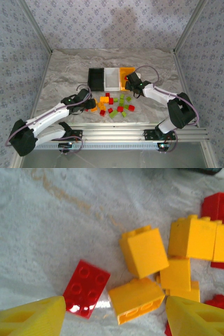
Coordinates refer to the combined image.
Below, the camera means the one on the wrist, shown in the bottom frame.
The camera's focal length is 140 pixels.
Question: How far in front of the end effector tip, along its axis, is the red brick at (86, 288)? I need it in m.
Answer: 0.028 m

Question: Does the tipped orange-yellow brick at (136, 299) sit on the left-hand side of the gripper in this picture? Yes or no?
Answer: no

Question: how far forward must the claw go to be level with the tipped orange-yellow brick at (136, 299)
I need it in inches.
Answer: 0.9 in

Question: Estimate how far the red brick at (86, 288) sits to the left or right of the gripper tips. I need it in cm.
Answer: left: 2.7 cm

